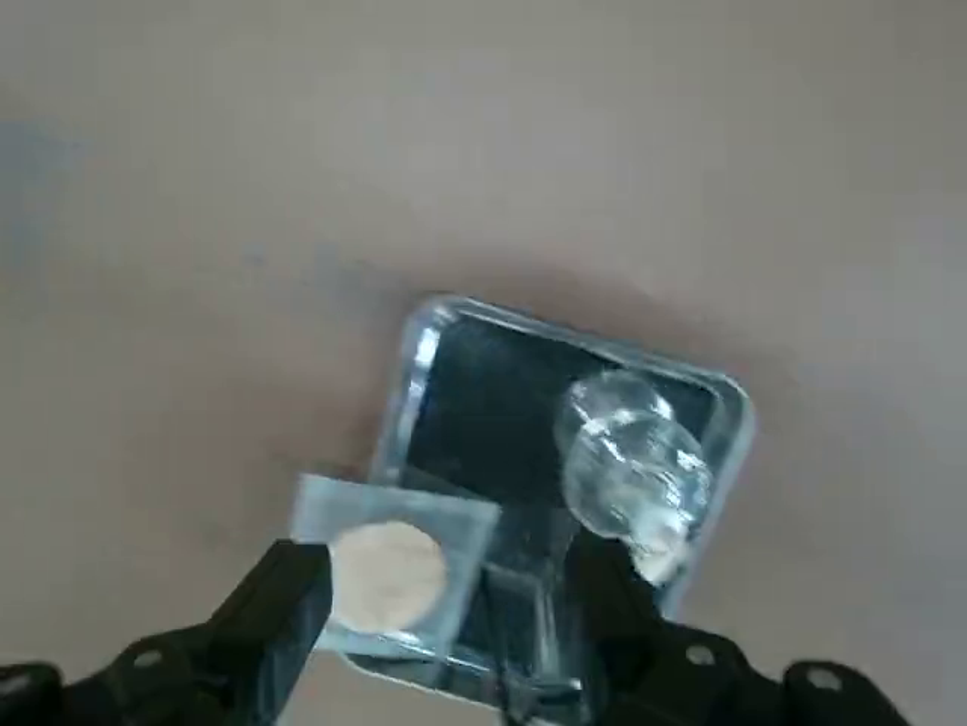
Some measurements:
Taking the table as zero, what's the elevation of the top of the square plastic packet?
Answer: Approximately 1.4 in
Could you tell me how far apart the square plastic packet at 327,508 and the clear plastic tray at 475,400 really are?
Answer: Approximately 4.4 in
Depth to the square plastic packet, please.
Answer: Approximately 13.9 in
